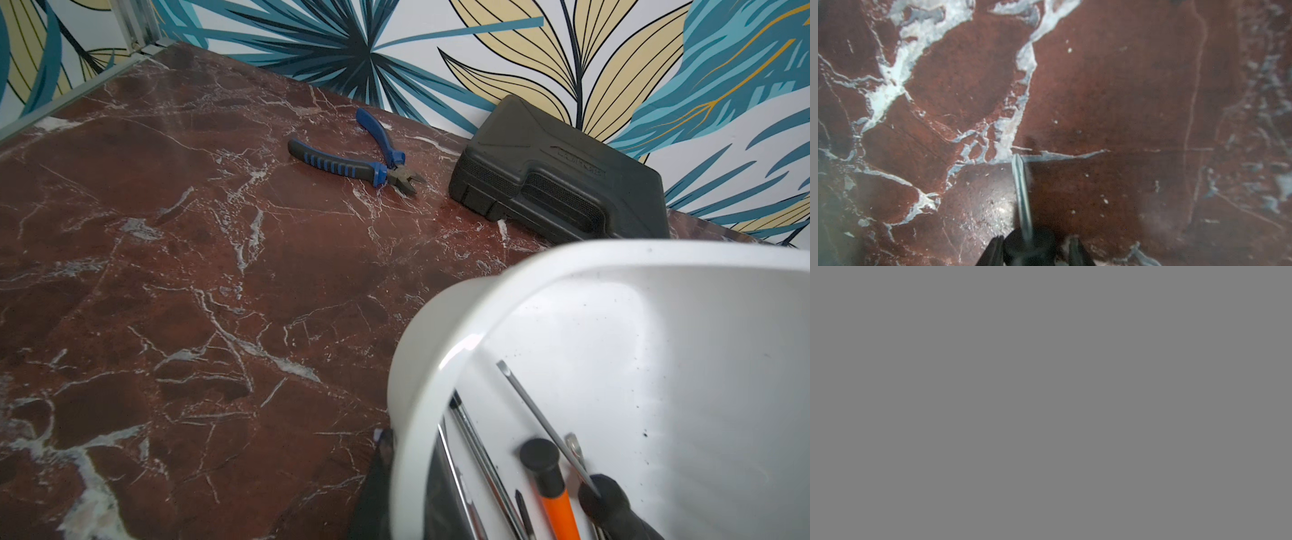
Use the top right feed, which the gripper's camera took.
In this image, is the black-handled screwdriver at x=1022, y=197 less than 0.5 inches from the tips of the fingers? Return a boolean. False
